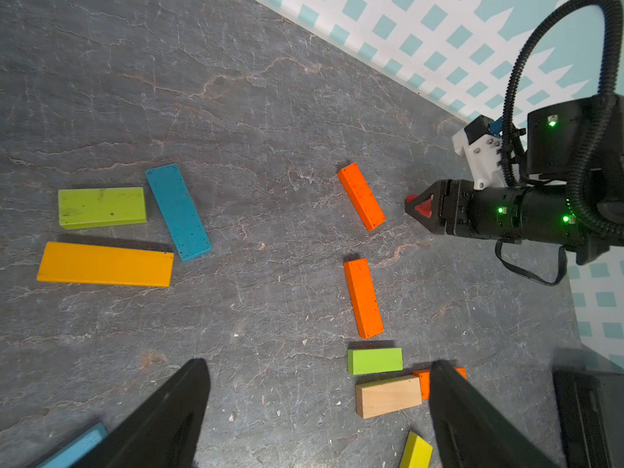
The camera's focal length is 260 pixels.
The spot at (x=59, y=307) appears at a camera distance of 22 cm.
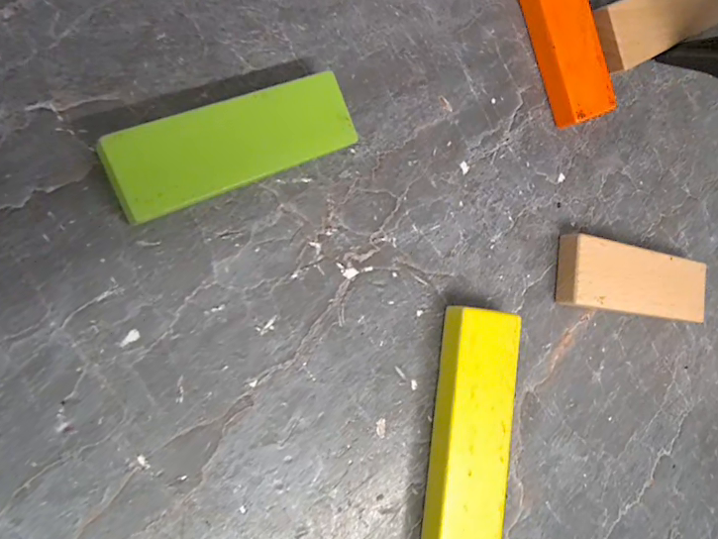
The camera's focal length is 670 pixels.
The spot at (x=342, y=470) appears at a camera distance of 24 cm.
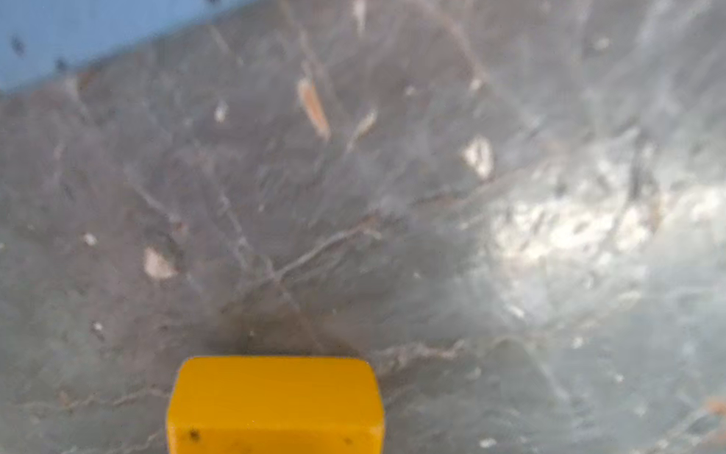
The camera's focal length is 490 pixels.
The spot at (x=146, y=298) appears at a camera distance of 7 cm.
